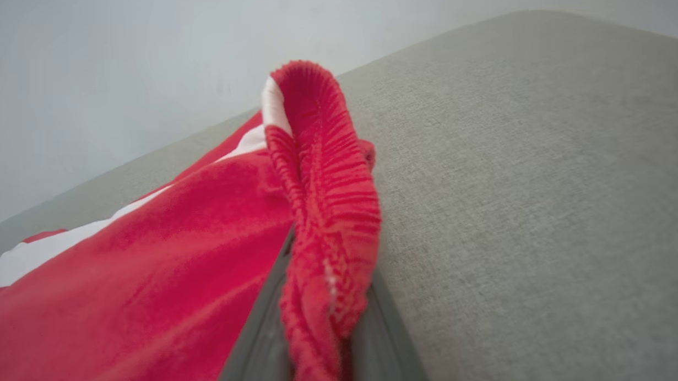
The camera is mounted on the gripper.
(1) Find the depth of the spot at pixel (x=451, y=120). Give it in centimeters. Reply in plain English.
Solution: The spot at pixel (x=451, y=120) is at a depth of 18cm.
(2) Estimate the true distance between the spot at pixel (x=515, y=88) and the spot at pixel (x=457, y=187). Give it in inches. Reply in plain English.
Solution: The spot at pixel (x=515, y=88) and the spot at pixel (x=457, y=187) sit about 4in from each other.
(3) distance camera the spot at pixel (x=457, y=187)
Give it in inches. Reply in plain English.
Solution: The z-distance from the camera to the spot at pixel (x=457, y=187) is 5in.
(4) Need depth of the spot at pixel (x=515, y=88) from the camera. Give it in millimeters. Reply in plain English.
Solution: The distance from the camera to the spot at pixel (x=515, y=88) is 189mm.
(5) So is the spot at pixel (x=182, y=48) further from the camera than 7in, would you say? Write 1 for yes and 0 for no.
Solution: 1
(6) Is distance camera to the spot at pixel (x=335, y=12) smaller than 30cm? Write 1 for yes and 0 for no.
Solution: 0
